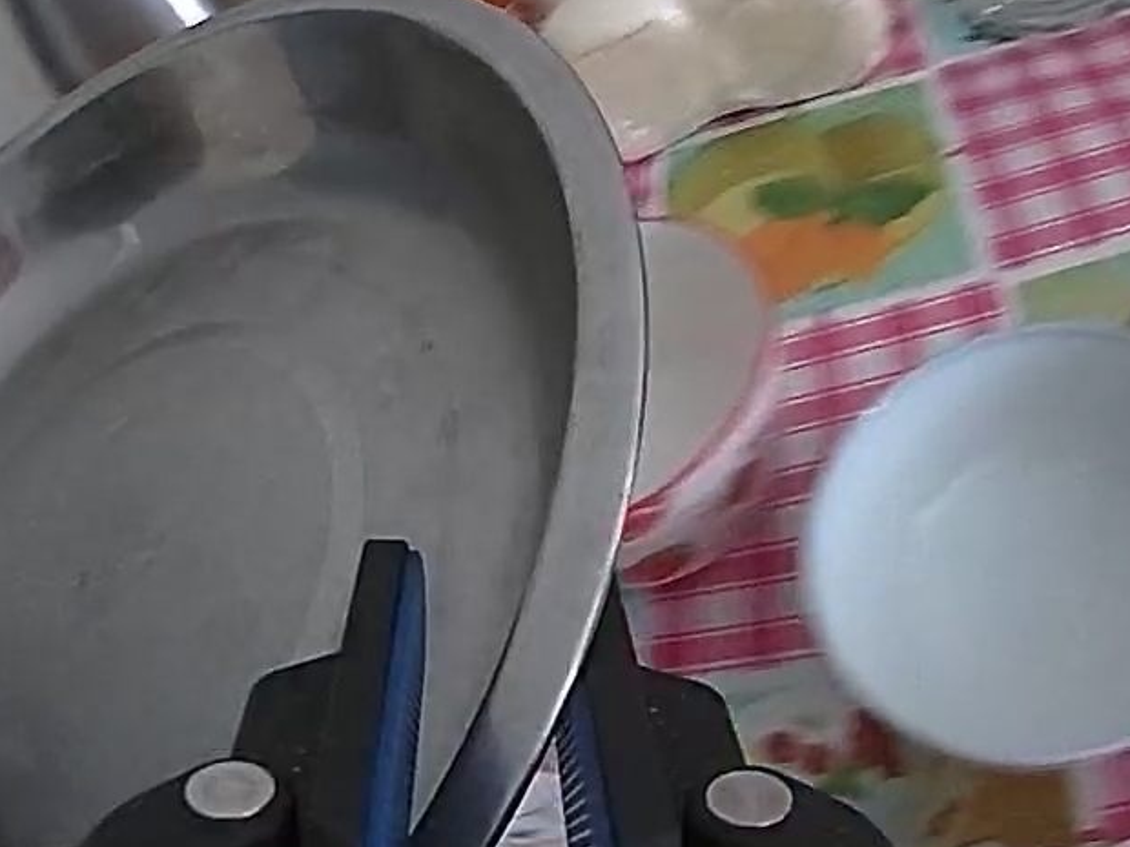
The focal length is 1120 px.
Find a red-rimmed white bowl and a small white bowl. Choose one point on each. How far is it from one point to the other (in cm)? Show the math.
Red-rimmed white bowl: pixel (717, 361), depth: about 30.5 cm
Small white bowl: pixel (1041, 541), depth: about 24.7 cm
Gap across the image: about 8.4 cm
Depth gap = 30.5 - 24.7 = 5.8 cm
Total distance = sqrt(gap across the image^2 + depth gap^2) = sqrt(8.4^2 + 5.8^2) = 10.2 cm
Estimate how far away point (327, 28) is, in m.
0.200
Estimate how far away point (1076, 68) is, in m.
0.384
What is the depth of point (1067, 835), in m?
0.216
